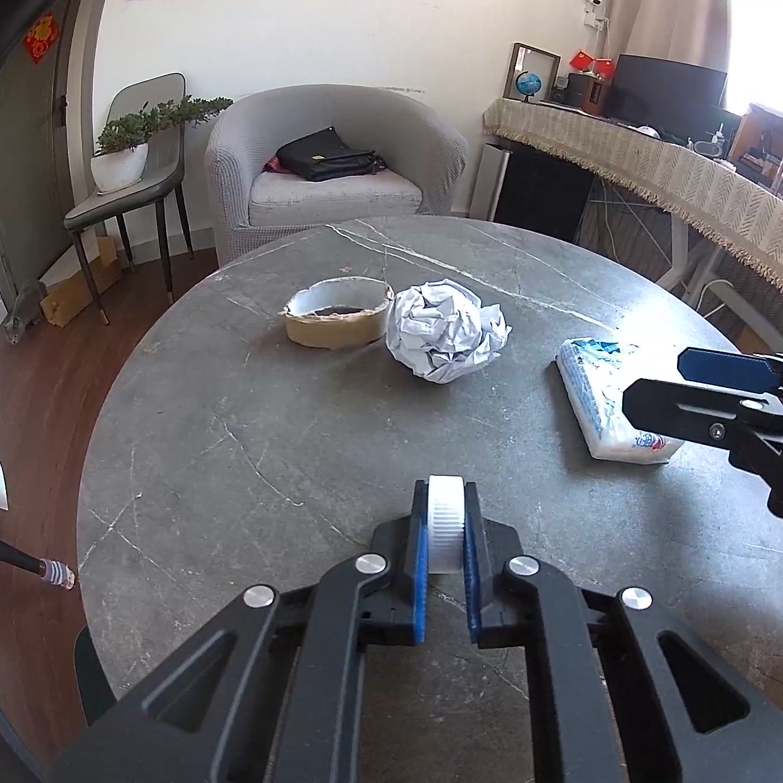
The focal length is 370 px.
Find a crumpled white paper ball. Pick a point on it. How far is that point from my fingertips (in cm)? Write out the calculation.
Where the fingertips would meet: pixel (444, 496), depth ~ 13.1 cm
Crumpled white paper ball: pixel (446, 331), depth ~ 15.3 cm
Ahead = object depth - fingertip depth = 15.3 - 13.1 = 2.2 cm
Right of the fingertips ~ 0.1 cm
Down from the fingertips ~ -6.3 cm
Total distance = sqrt(ahead**2 + right**2 + down**2) = sqrt(2.2**2 + 0.1**2 + (-6.3)**2) = 6.7 cm
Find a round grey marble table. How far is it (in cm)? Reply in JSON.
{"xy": [238, 458], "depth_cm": 12.9}
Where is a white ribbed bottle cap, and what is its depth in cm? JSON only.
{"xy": [446, 520], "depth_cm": 10.1}
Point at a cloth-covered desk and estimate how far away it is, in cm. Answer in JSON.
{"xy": [718, 174], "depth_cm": 54.8}
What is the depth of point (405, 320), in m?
0.158
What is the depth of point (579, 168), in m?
1.289
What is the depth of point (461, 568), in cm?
10.0
